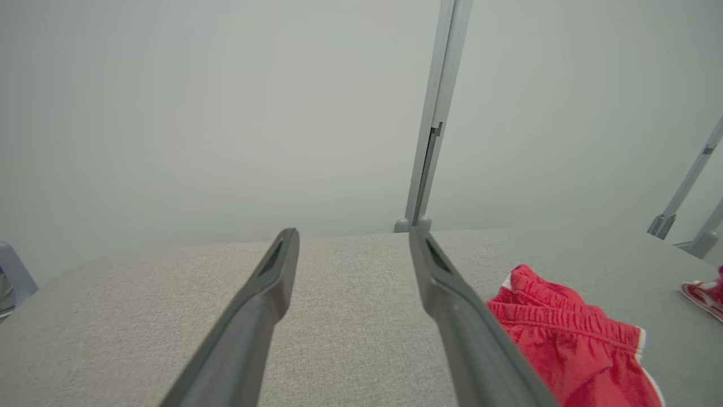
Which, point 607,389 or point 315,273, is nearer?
point 607,389

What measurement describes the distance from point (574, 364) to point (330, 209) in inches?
23.40

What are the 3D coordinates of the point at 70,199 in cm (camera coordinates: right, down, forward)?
(-62.4, -3.6, 57.0)

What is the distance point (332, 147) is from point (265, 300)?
594mm

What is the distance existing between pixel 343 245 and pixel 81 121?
56.1cm

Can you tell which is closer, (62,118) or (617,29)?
(62,118)

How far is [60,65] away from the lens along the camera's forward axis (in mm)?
457

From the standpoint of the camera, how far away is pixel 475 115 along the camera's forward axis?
680mm

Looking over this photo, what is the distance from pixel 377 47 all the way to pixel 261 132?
0.297 m

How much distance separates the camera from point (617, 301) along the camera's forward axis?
1.125 feet

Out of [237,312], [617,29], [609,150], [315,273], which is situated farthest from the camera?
[609,150]

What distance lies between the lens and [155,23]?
1.517 feet

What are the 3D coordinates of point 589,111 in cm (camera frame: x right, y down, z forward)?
(62.5, -28.7, 72.6)

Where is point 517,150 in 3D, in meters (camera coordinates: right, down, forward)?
(0.432, -0.181, 0.750)

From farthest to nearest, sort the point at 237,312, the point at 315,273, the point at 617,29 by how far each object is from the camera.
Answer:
the point at 617,29 > the point at 315,273 > the point at 237,312

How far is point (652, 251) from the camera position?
0.479 meters

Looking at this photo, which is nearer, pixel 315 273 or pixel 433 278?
pixel 433 278

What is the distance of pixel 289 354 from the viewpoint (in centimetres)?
25.5

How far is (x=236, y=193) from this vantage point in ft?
2.109

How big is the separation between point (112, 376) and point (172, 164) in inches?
18.51

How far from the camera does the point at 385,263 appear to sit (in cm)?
39.2

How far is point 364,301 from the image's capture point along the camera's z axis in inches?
12.59

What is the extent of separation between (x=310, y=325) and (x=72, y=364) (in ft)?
0.715
